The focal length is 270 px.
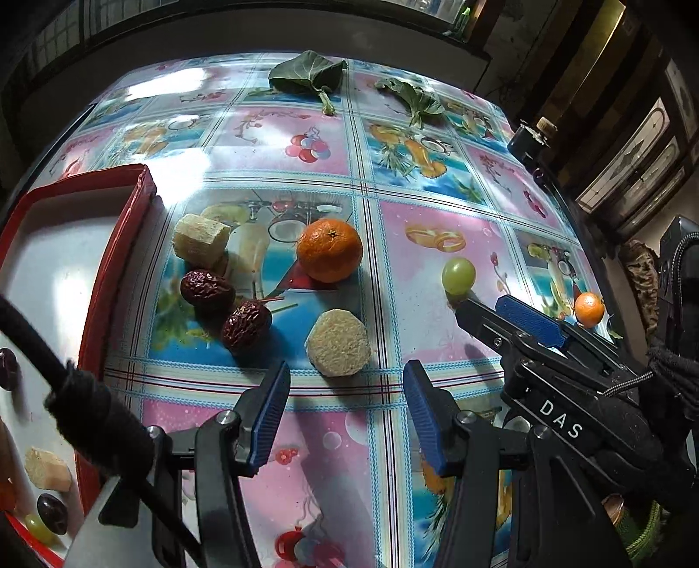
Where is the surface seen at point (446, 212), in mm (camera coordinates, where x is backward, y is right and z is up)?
(-213, 86, 71)

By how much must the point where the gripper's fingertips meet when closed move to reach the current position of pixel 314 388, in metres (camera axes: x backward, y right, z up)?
(-0.001, -0.016, -0.013)

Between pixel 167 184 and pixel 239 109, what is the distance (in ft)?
0.447

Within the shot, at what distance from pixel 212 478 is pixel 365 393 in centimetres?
9.7

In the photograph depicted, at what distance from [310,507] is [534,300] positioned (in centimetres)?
22.7

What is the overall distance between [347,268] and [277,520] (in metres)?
0.139

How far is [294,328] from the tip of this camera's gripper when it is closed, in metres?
0.035

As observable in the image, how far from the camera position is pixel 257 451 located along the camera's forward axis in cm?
6.7

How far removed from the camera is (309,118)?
0.241m

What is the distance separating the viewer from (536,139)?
0.289m

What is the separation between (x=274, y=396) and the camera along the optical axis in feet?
0.312

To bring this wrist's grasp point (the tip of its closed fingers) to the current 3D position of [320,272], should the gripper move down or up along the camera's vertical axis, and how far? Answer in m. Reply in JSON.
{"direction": "up", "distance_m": 0.047}

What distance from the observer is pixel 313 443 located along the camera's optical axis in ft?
0.390

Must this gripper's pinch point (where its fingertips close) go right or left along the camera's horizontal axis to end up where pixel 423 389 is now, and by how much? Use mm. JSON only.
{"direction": "right", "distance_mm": 30}

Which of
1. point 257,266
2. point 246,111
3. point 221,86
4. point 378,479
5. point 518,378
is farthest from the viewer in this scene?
point 221,86

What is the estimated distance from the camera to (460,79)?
2.968ft

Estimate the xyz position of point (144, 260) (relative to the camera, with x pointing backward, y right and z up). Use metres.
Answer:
(-0.139, -0.132, 0.023)

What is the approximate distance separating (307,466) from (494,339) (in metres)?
0.115

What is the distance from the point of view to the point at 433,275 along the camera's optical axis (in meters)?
0.180

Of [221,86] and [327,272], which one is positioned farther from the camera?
[221,86]

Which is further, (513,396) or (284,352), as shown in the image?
(284,352)

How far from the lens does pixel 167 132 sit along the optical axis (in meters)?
0.198

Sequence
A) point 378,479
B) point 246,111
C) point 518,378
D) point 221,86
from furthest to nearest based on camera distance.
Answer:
point 221,86 → point 246,111 → point 378,479 → point 518,378

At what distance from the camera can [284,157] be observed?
0.663ft

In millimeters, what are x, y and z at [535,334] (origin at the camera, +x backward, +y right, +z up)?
(-145, 124, -25)

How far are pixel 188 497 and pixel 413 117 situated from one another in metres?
0.421
